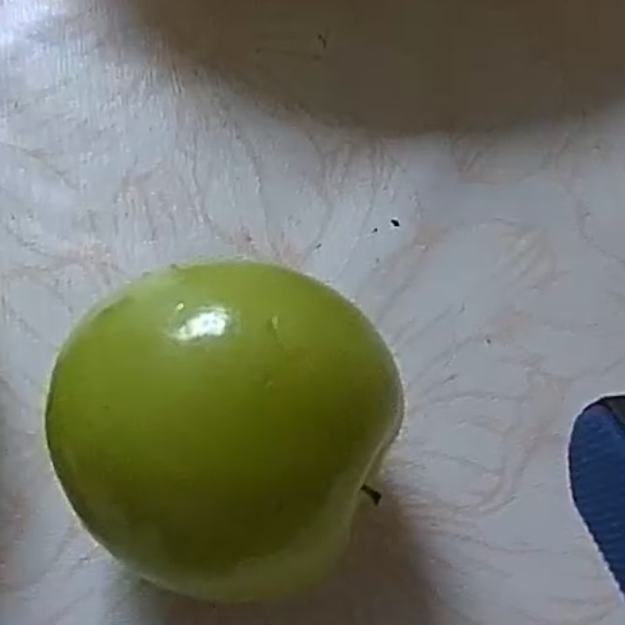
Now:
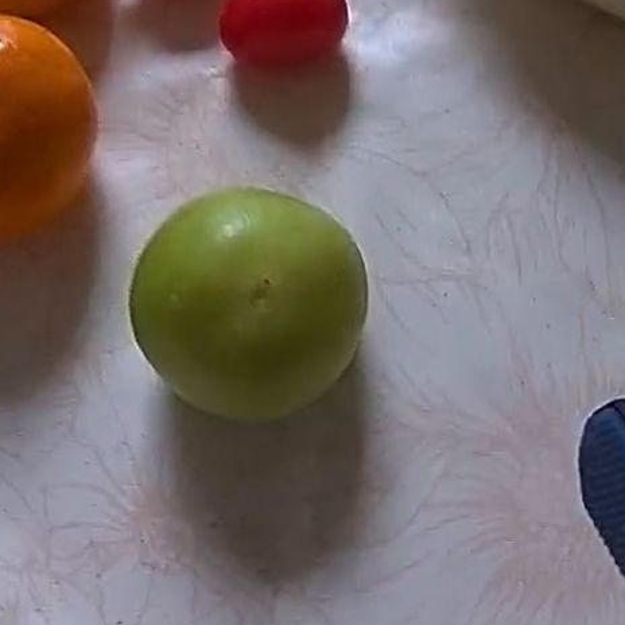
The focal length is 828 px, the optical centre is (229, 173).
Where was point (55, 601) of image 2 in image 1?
out of view
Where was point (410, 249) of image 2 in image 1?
[25, 237]
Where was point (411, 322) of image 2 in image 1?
[30, 318]
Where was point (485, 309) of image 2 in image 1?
[117, 289]
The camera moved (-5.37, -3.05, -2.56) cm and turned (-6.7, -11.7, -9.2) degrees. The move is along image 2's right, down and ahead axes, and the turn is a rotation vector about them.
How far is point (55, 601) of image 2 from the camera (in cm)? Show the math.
In image 1: out of view, so can't triangulate
Depth ~ 17.8 cm
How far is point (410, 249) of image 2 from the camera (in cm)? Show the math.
In image 1: (25, 237)
Lens distortion: small
Without the rotation = (25, 237) rotated by (6.7, 11.7, 9.2) degrees = (198, 121)
Disparity in x = 198 - 410 = -212 px
Pixels from centre = 198 - 229 = -31 px
Depth = (focal length * move right - pixels from centre * move ahead) / disparity = (828 * (-5.37) - (-31) * (-2.56)) / (-212) = (-4446.36 - 79.36) / (-212) = -4525.72 / (-212) = 21.3 cm
